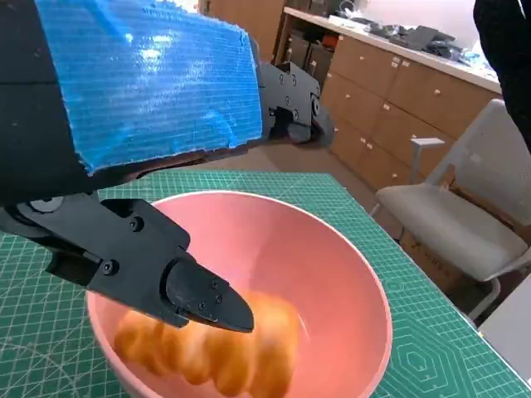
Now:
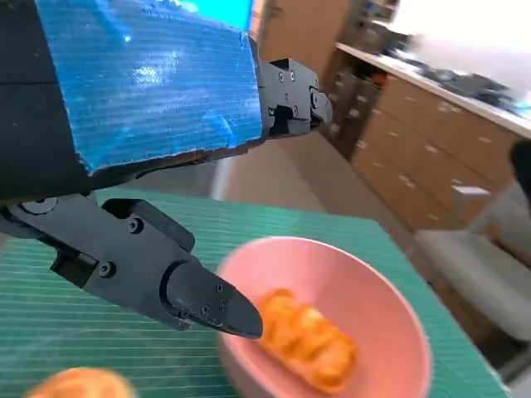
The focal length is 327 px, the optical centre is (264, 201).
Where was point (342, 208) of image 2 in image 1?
hidden
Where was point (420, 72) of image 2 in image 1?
[369, 30]
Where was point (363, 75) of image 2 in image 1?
[314, 38]
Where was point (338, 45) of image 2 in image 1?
[286, 10]
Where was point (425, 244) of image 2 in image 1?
[387, 200]
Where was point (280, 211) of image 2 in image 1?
[221, 174]
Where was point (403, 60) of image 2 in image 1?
[352, 20]
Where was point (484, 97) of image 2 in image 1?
[433, 49]
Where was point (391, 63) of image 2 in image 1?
[341, 23]
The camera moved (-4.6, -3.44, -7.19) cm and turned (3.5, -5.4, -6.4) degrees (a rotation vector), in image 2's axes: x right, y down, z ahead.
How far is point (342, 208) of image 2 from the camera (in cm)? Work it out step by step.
In image 1: hidden, so can't triangulate
Depth by eye ≈ 204.6 cm
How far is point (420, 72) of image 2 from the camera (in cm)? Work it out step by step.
In image 1: (369, 30)
Lens distortion: small
Without the rotation = (369, 30) rotated by (-3.5, 5.4, 6.4) degrees = (418, 63)
Parallax in y = 63 − 72 = -9 px, too small to triangulate
Depth by eye ≈ 230.0 cm
